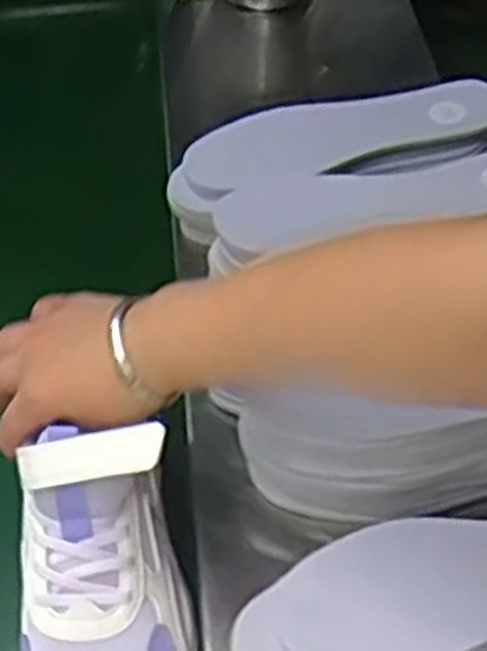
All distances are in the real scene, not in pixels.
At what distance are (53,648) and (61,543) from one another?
0.054 meters

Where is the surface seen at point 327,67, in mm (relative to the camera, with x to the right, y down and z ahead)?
(76, -237, 909)

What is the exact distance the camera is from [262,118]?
71.2 cm

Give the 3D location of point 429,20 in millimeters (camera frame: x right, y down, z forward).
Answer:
(404, -666, 2183)

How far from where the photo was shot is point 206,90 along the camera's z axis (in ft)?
3.443

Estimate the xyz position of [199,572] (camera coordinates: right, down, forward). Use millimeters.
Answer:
(-25, 142, 546)

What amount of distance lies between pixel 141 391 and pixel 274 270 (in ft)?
0.373

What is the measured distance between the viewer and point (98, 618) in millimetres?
485

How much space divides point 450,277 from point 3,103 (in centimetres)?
70.8

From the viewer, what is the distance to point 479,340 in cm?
32.2

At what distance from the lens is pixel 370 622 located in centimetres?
46.3

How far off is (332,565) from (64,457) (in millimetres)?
144

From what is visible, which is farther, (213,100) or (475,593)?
(213,100)

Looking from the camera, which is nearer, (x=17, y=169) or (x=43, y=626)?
(x=43, y=626)

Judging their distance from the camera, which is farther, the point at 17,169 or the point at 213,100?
the point at 213,100

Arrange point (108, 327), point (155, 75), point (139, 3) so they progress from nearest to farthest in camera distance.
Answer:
point (108, 327)
point (155, 75)
point (139, 3)

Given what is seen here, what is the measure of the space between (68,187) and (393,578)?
0.568 m

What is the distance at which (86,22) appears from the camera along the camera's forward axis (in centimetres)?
100.8

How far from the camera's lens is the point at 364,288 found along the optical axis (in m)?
0.347

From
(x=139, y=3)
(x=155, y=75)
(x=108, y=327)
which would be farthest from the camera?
(x=139, y=3)

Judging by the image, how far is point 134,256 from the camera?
91.7cm

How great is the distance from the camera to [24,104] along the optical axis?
935 millimetres

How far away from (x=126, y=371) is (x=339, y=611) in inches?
6.13
